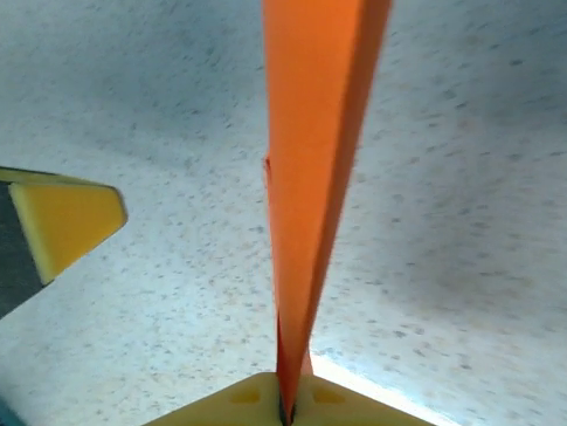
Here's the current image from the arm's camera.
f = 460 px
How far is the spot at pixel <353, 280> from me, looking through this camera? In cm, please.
23.3 centimeters
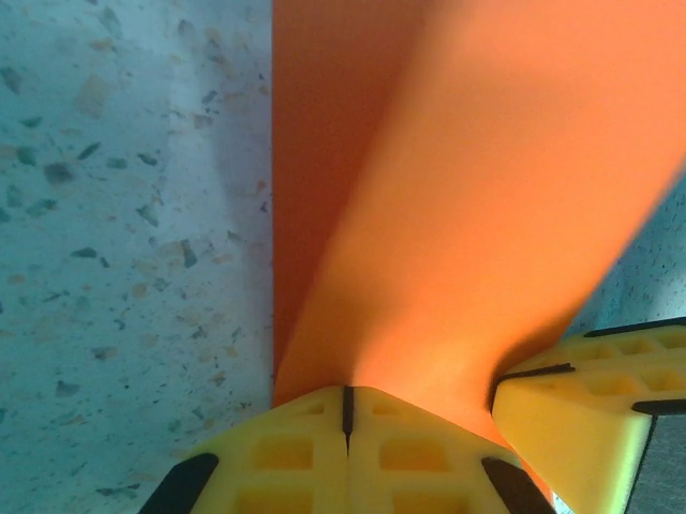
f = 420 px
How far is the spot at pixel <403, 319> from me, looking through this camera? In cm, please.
9.5 centimeters
